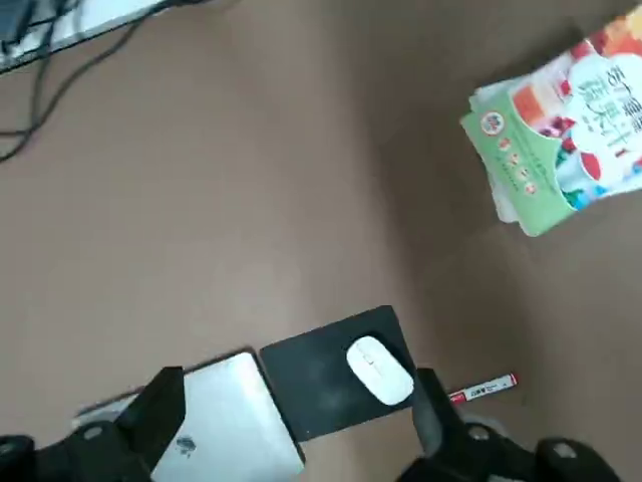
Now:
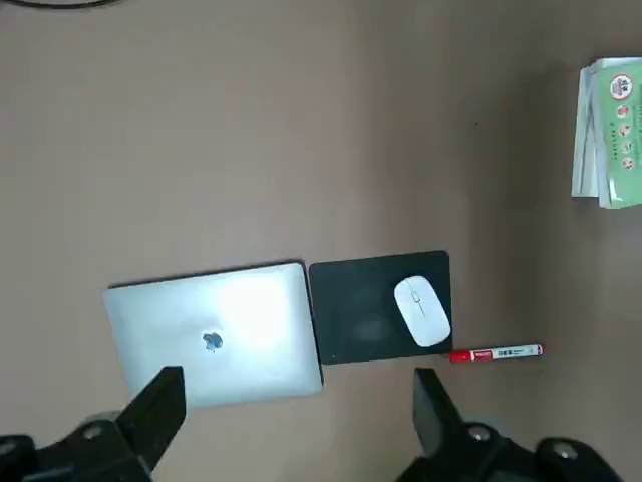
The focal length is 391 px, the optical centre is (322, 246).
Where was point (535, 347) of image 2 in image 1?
[507, 378]
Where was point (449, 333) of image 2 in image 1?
[414, 386]
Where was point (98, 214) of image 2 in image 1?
[51, 348]
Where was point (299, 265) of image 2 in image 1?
[248, 353]
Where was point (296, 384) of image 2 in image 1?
[277, 468]
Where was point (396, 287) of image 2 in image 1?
[347, 353]
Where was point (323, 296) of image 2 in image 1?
[280, 377]
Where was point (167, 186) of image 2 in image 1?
[106, 308]
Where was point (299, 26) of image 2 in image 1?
[188, 132]
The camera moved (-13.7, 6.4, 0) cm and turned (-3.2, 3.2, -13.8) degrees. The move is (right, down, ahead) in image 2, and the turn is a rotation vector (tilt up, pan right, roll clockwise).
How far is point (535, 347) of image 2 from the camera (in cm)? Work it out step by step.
In image 1: (507, 378)
Lens distortion: small
Without the rotation = (507, 378) rotated by (3.2, -3.2, 13.8) degrees = (445, 388)
Disparity in x = 445 - 535 = -90 px
Pixels from centre = 445 - 322 = 123 px
Depth = (focal length * move right - pixels from centre * move ahead) / disparity = (391 * (-13.7) - 123 * 0) / (-90) = (-5356.7 - 0) / (-90) = -5356.7 / (-90) = 59.5 cm
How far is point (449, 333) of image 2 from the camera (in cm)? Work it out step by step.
In image 1: (414, 386)
Lens distortion: small
Without the rotation = (414, 386) rotated by (3.2, -3.2, 13.8) degrees = (358, 376)
Disparity in x = 358 - 449 = -91 px
Pixels from centre = 358 - 322 = 36 px
Depth = (focal length * move right - pixels from centre * move ahead) / disparity = (391 * (-13.7) - 36 * 0) / (-91) = (-5356.7 - 0) / (-91) = -5356.7 / (-91) = 58.9 cm
